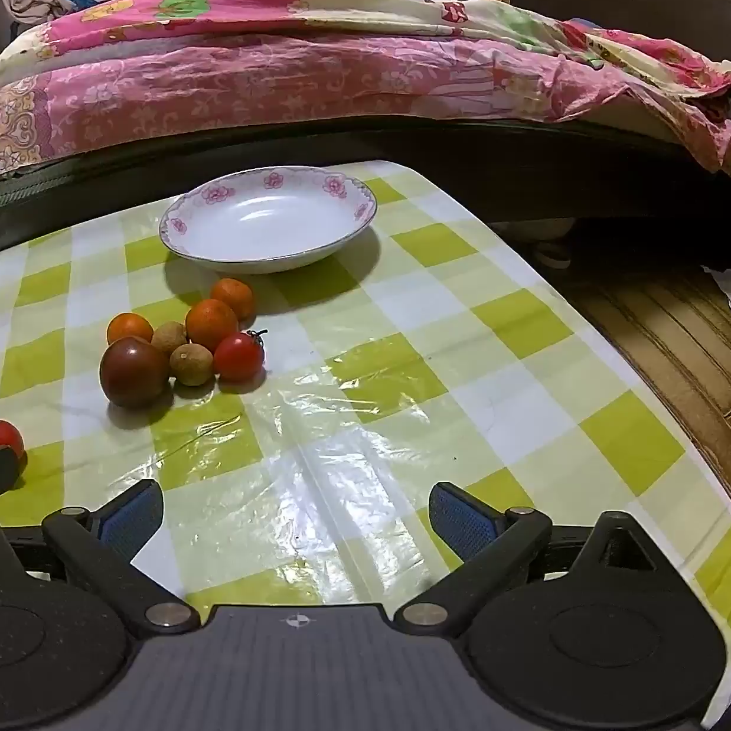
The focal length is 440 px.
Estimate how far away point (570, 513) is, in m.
0.17
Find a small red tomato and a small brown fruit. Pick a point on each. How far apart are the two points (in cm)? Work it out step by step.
Small red tomato: at (240, 353), depth ≈ 24.7 cm
Small brown fruit: at (191, 361), depth ≈ 24.4 cm
Difference across the image ≈ 2.8 cm
Depth difference = 24.7 − 24.4 = 0.3 cm
Total distance = √(difference across the image² + depth difference²) = √(2.8² + 0.3²) = 2.8 cm
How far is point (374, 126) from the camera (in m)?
0.44
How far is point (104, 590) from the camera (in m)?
0.06
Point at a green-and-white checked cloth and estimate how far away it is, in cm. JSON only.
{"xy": [423, 359], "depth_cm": 25.6}
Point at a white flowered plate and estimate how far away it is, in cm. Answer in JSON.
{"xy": [283, 218], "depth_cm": 37.8}
